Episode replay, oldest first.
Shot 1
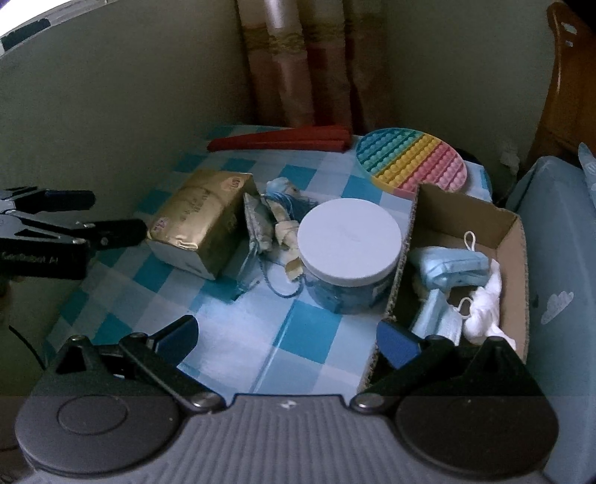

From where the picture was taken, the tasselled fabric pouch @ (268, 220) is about thirteen inches away.
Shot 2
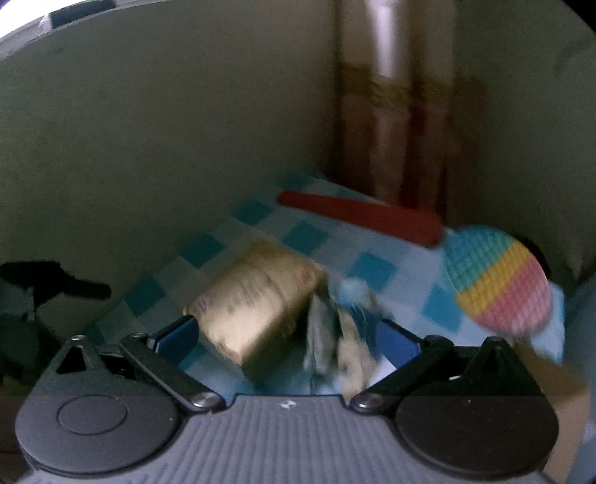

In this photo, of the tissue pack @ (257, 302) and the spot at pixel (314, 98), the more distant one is the spot at pixel (314, 98).
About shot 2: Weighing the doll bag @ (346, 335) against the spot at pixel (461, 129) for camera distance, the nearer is the doll bag @ (346, 335).
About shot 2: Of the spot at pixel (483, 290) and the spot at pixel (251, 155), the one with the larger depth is the spot at pixel (251, 155).
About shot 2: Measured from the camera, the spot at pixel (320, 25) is fifteen inches away.
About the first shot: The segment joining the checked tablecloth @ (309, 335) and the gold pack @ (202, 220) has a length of seven inches.
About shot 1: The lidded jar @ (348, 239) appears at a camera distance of ten inches.
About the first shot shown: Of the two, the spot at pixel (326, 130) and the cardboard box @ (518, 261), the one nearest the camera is the cardboard box @ (518, 261).
